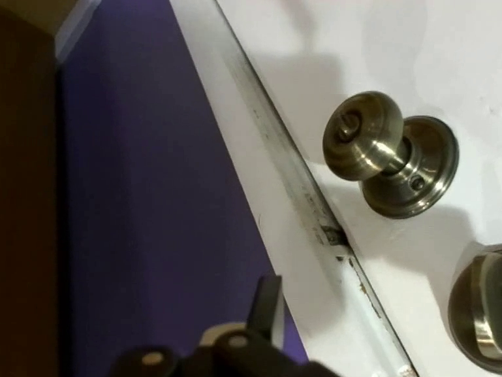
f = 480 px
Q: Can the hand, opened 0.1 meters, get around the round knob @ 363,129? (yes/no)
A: Yes
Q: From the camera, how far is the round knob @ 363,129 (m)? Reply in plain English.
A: The round knob @ 363,129 is at a depth of 0.258 meters.
